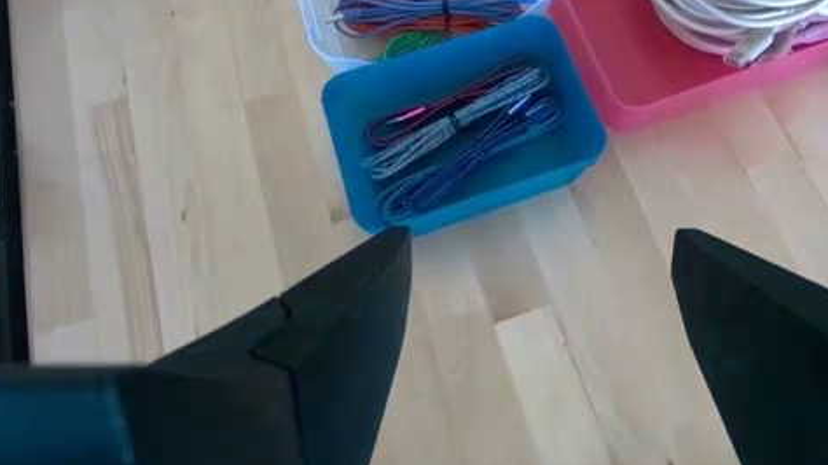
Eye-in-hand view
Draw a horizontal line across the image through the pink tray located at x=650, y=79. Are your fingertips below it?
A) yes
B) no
A) yes
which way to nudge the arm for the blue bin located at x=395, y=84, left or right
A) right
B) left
B) left
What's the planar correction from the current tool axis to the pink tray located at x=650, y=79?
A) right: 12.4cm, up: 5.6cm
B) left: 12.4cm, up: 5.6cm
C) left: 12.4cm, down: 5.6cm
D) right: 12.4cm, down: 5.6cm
D) right: 12.4cm, down: 5.6cm
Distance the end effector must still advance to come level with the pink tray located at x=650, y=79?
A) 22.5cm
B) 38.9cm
B) 38.9cm
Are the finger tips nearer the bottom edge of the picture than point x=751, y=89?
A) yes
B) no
A) yes
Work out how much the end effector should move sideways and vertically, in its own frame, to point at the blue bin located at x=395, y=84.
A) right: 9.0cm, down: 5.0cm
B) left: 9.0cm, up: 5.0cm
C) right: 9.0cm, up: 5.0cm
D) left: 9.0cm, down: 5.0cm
D) left: 9.0cm, down: 5.0cm
